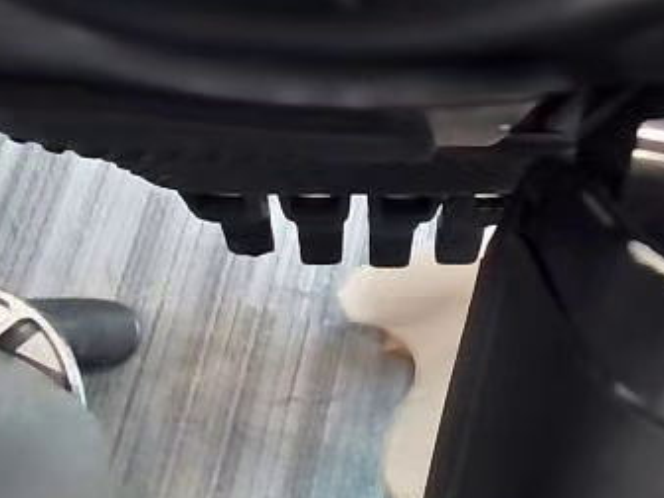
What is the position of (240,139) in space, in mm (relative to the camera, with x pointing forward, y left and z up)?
(70, 11, 12)

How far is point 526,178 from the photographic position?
71 mm

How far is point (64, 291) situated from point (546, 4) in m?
0.583

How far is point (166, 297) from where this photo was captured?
1.892 ft

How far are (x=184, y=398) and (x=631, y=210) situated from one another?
0.555 m

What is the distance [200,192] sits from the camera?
0.099 m

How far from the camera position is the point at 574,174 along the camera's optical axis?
61mm

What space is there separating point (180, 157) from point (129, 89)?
1.8 centimetres

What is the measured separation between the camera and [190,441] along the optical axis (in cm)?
55.3

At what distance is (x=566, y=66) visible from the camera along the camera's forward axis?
52 millimetres

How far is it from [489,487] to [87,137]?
0.060 metres

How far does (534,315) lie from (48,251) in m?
0.585

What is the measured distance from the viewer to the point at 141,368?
0.559 m

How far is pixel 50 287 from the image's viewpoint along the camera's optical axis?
56.1 cm

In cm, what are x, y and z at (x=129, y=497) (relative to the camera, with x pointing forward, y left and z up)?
(53.3, 18.5, -22.8)

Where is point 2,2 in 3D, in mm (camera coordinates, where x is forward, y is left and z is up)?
(52, 27, 20)

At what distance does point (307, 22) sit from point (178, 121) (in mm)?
21

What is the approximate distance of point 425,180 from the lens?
0.082 metres
